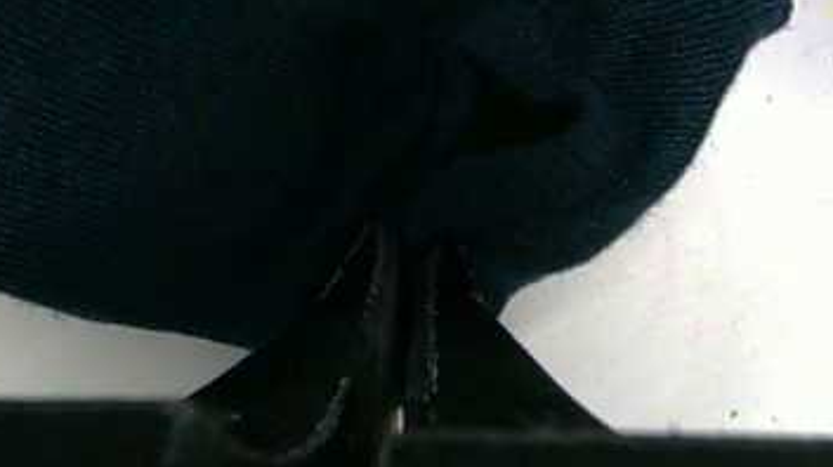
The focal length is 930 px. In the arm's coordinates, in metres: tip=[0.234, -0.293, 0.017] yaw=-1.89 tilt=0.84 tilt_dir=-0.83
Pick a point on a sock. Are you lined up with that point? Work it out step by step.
Sock: pixel (105, 8)
Going straight down, the gripper lands at: (417, 247)
Offset right in the image ~ -0.046 m
Offset up in the image ~ 0.038 m
Image right, in the arm's axes = (cos(yaw), sin(yaw)) = (cos(-1.89), sin(-1.89)) = (-0.314, -0.949)
Image up, in the arm's axes = (-sin(yaw), cos(yaw)) = (0.949, -0.314)
Move = offset right * image right + offset up * image up = -0.046 * (-0.314, -0.949) + 0.038 * (0.949, -0.314) = (0.051, 0.032) m
Target = tip + move = (0.234, -0.293) + (0.051, 0.032) = (0.285, -0.261) m
Distance to move = sqrt(0.051**2 + 0.032**2) = 0.060 m
Lined up (within 0.02 m)? 0.060 >= 0.02, so no
